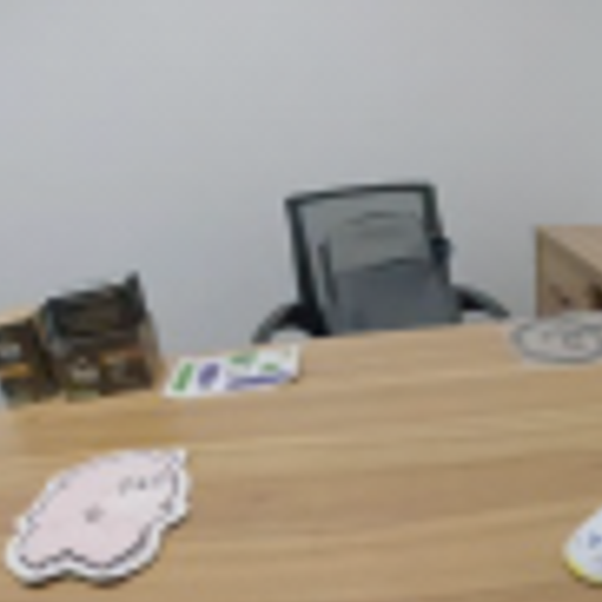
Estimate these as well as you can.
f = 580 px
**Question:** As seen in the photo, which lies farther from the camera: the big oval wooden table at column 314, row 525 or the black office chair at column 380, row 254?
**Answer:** The black office chair

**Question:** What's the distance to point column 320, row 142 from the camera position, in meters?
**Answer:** 1.896 m

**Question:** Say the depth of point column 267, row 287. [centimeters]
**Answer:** 205.1 cm

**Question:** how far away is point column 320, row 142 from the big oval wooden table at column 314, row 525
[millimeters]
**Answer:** 1583 mm

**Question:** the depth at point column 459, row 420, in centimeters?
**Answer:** 64.4 cm

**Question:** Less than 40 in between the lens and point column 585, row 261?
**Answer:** No

